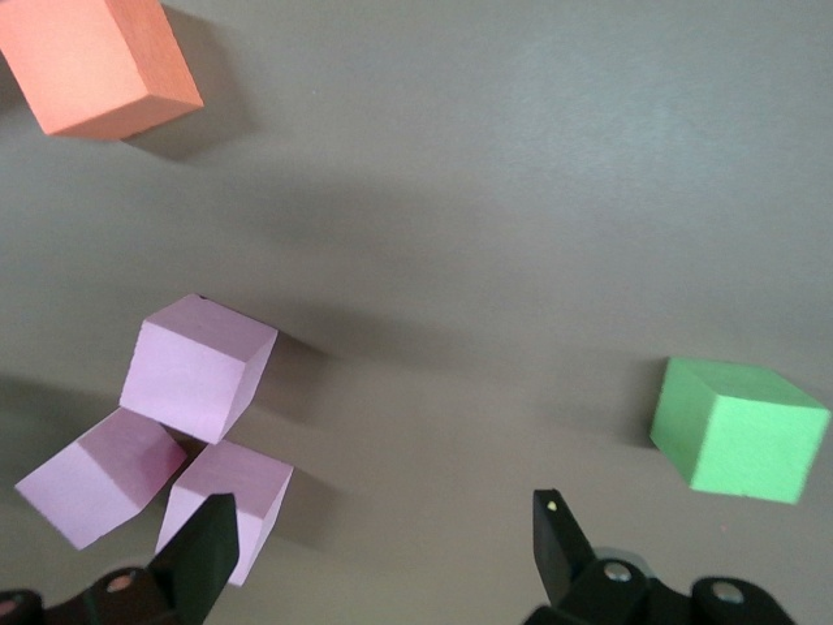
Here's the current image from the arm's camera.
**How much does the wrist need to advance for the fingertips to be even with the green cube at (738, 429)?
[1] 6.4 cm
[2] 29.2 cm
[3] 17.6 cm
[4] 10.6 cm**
4

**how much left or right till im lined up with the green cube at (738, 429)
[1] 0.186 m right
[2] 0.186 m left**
1

